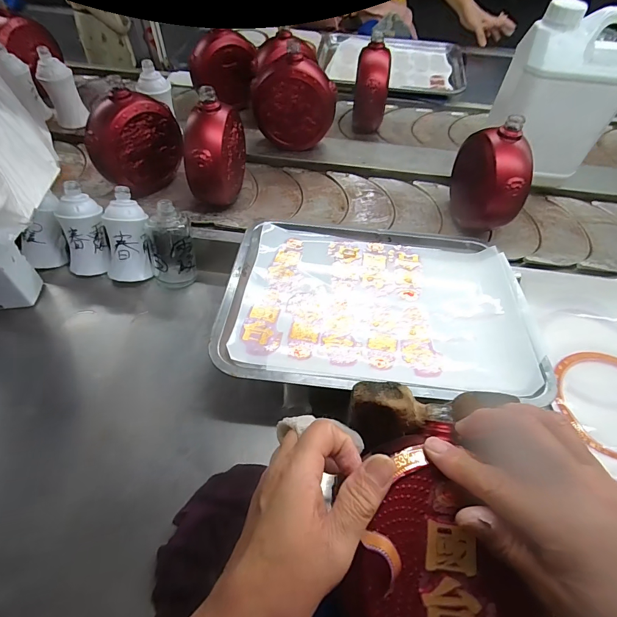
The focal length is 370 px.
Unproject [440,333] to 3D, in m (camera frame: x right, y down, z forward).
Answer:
(0.150, 0.029, 0.417)

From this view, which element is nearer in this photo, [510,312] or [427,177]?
[510,312]

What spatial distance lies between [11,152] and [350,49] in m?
0.876

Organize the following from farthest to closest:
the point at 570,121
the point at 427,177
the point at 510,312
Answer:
the point at 427,177 → the point at 570,121 → the point at 510,312

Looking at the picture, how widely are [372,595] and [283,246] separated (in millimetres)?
385

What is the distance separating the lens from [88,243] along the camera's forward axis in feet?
1.637

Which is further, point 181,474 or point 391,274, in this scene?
point 391,274

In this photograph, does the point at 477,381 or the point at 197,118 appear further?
the point at 197,118

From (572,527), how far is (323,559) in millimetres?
125

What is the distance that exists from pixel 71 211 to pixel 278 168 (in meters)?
0.336

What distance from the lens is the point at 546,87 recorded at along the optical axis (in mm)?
514

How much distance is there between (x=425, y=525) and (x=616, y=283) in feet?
1.547

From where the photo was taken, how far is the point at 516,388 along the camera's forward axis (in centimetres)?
36.6

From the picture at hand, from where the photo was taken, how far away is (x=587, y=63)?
0.497 metres

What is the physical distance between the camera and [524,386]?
1.198 ft

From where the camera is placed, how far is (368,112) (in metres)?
0.696

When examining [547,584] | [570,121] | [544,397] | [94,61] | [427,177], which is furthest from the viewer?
[94,61]

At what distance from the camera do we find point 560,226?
597mm

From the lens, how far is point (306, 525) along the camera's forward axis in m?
0.194

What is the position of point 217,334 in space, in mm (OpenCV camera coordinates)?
(-93, 27, 377)

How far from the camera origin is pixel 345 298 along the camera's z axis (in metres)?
0.447

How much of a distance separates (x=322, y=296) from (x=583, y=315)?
359 mm

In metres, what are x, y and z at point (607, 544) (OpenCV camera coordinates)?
(0.144, 0.113, 0.176)
